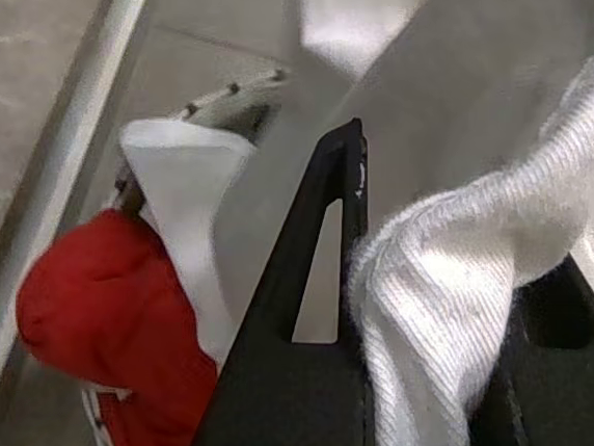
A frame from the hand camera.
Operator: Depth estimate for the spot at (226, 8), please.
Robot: approx. 99.5 centimetres
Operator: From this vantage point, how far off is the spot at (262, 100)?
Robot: approx. 52.7 centimetres
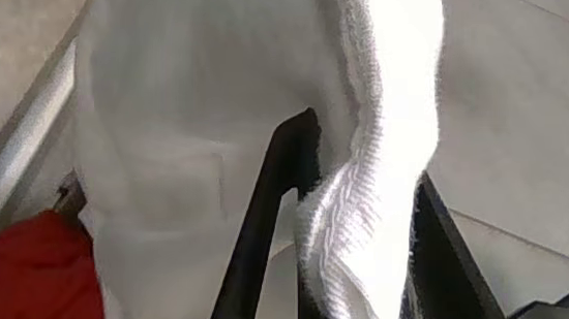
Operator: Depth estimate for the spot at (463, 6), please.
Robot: approx. 134.0 centimetres
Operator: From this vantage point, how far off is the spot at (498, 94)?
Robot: approx. 123.5 centimetres
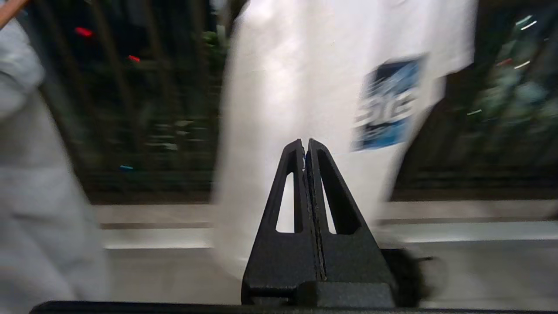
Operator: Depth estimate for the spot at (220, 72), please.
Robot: approx. 88.1 centimetres
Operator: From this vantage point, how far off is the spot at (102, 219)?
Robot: approx. 105.8 centimetres
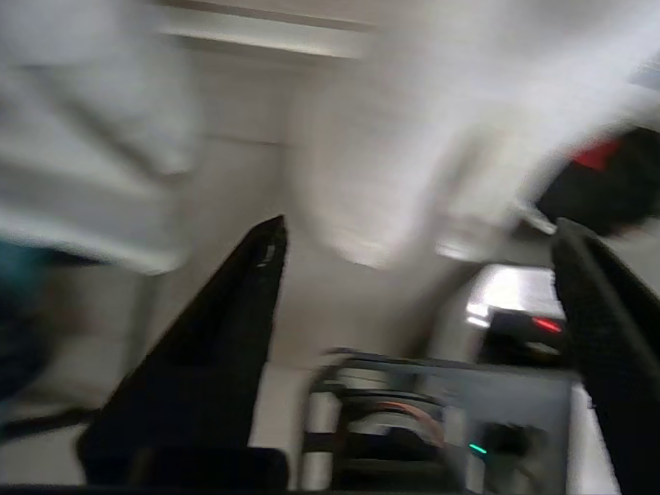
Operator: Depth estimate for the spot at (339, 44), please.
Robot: approx. 119.2 centimetres
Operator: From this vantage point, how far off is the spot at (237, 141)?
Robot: approx. 128.7 centimetres
